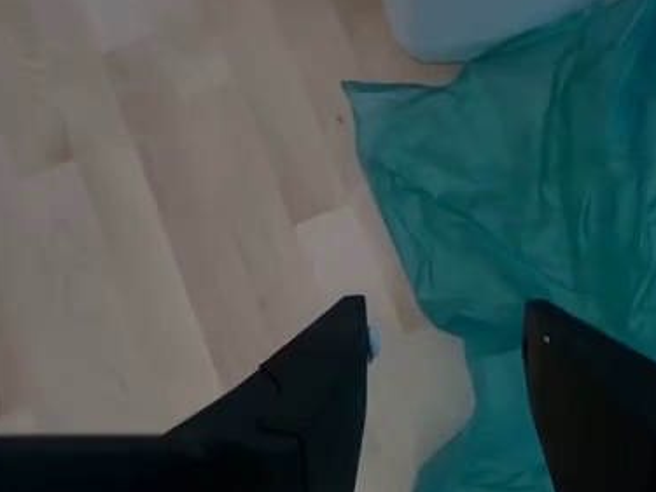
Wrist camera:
- What's the depth to pixel (x=649, y=277)?
1: 17.3 centimeters
2: 58.8 centimeters
3: 31.9 centimeters
4: 9.4 centimeters
- 3
- How far from the camera would you say pixel (x=107, y=331) is?
1: 25.8 centimeters
2: 39.3 centimeters
- 2
- Looking at this photo, what's the depth of pixel (x=114, y=324)?
1: 27.9 centimeters
2: 19.8 centimeters
3: 39.3 centimeters
- 3
- Let me check the distance from pixel (x=114, y=324) to pixel (x=107, y=331).
- 0.6 centimeters
- How far into the scene is pixel (x=483, y=307), counting from the camera?
1: 17.9 centimeters
2: 35.3 centimeters
- 2
